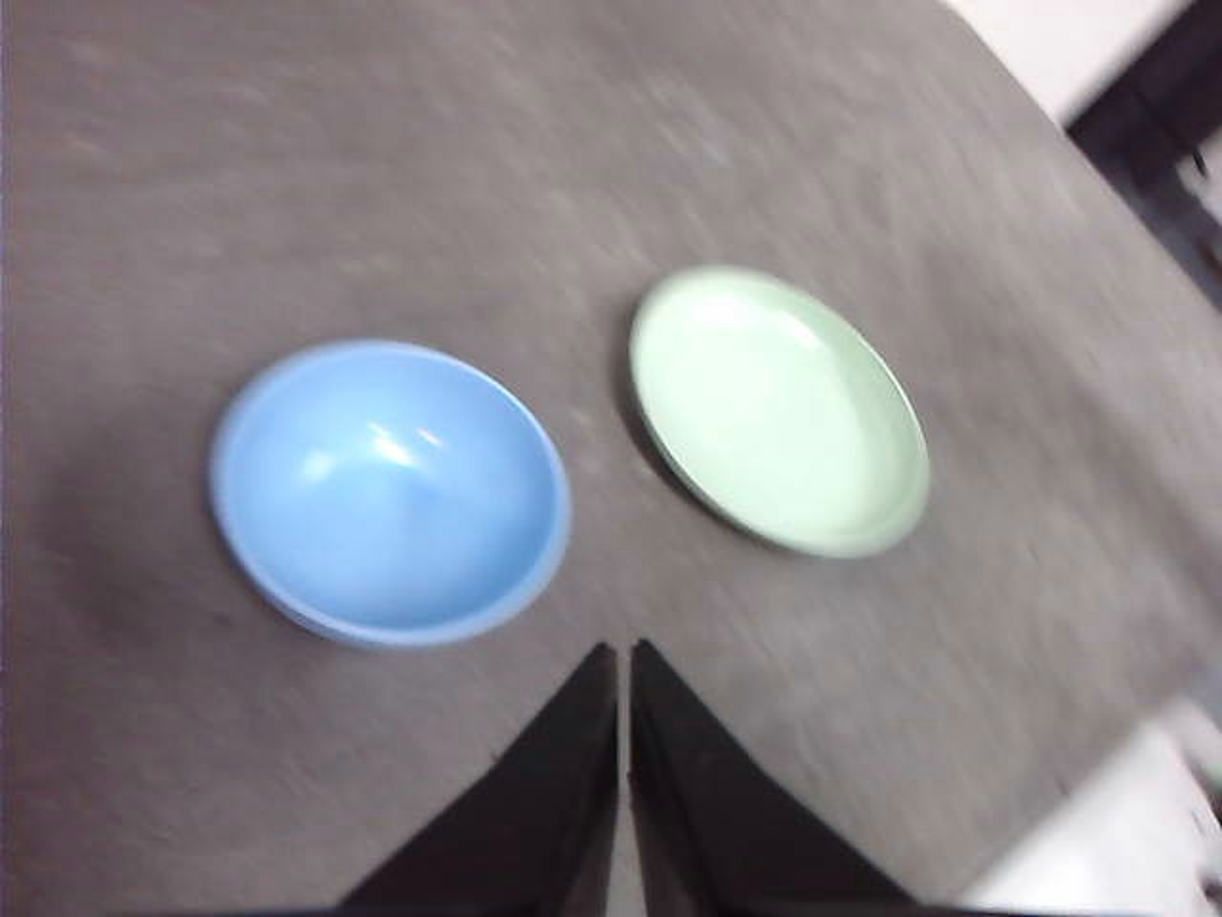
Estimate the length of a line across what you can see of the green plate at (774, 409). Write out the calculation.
Actual span: about 20.4 cm
Opposite edges: (653, 289), (901, 536)
Apparent span = sqrt((901 - 653)^2 + (536 - 289)^2) = 350 px
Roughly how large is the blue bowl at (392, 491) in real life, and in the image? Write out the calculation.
Actual span: about 14.0 cm
Opposite edges: (212, 492), (568, 492)
Apparent span = 568 - 212 = 356 px
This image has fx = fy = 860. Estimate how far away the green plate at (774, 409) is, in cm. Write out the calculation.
Distance from the camera = focal length * actual span / apparent span = 860 * 20.4 / 350 = 50.1 cm
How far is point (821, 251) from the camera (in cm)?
66.0
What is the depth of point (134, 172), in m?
0.437
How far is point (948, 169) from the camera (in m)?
0.824
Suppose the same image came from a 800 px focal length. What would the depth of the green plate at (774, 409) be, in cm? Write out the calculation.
Distance from the camera = focal length * actual span / apparent span = 800 * 20.4 / 350 = 46.6 cm
